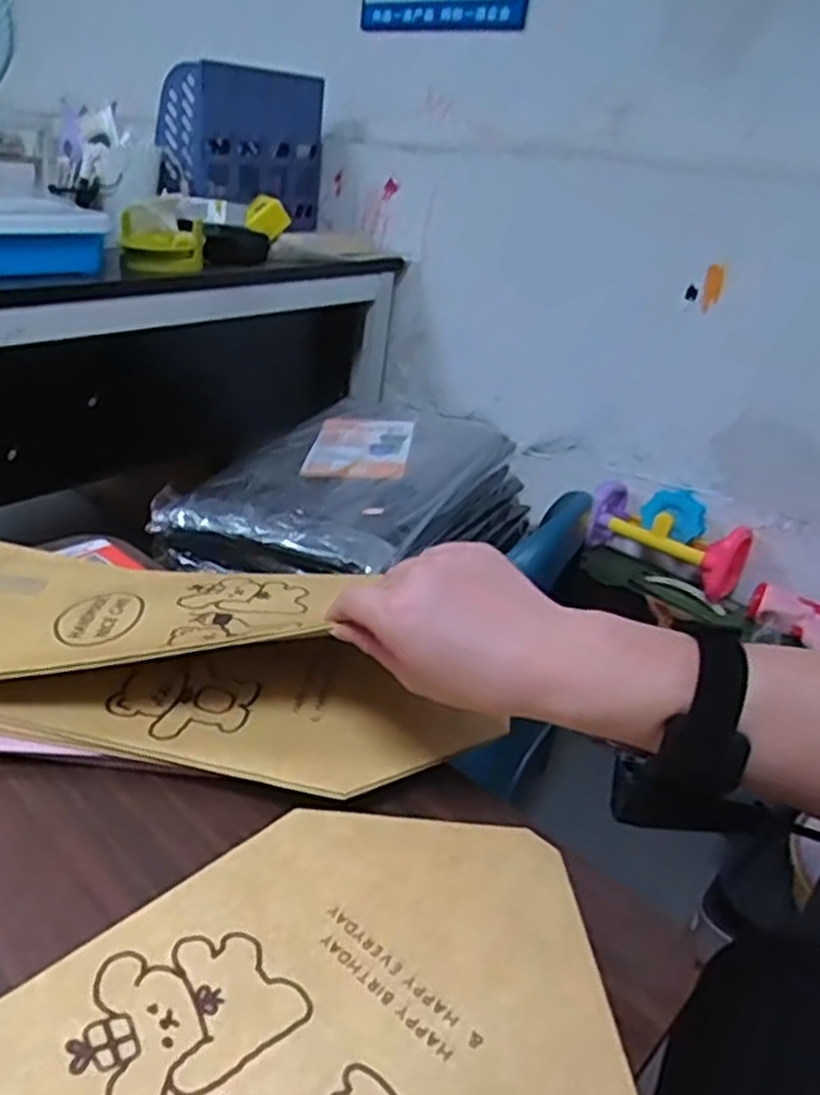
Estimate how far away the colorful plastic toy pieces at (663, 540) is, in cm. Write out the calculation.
Edges: (596, 494), (744, 568)
Actual size ≈ 27.7 cm
Apparent size = √((744 − 596)² + (568 − 494)²) = 165 px
Focal length ≈ 810 px
Depth = focal length × actual size ÷ apparent size = 810 × 27.7 ÷ 165 = 136.0 cm
